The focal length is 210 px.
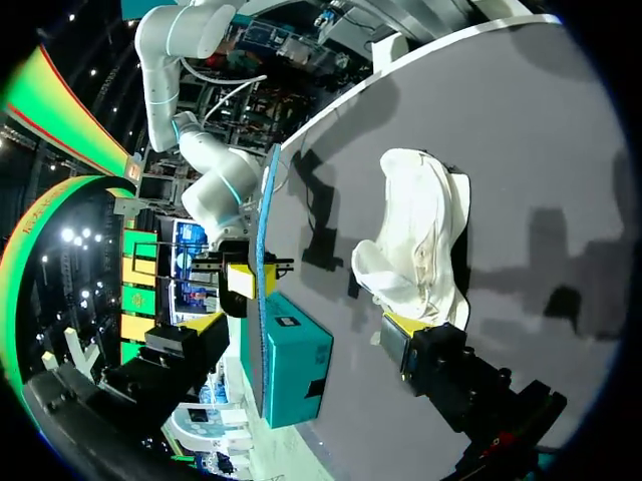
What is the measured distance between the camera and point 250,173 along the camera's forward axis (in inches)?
15.64

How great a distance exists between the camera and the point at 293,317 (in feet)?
1.78

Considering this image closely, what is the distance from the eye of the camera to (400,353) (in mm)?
79

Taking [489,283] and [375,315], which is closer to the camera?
[489,283]

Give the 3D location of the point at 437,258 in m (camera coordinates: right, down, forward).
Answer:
(0.118, 0.017, 0.178)

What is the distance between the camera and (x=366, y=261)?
7.51 inches

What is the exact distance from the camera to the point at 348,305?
1.376 ft

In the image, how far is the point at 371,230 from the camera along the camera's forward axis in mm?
386

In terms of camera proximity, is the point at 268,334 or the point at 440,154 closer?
the point at 440,154

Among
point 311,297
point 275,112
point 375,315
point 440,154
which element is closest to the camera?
point 440,154

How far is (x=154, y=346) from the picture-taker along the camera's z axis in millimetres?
60

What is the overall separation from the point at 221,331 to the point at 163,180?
227.0 cm

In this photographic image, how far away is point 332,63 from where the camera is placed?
5.399ft

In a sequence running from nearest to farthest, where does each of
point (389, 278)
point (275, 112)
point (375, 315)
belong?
point (389, 278), point (375, 315), point (275, 112)

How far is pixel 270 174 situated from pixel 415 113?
12.32 inches

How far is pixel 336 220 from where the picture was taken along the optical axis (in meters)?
0.49

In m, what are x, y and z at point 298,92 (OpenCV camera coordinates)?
(-0.216, -2.040, 2.423)

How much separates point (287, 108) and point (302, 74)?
24.21 inches

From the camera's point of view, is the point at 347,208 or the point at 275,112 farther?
the point at 275,112

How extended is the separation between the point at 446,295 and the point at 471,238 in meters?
0.09

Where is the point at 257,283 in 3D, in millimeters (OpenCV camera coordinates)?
(-47, 36, 171)

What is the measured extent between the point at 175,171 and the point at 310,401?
222.4cm

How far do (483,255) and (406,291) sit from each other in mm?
133
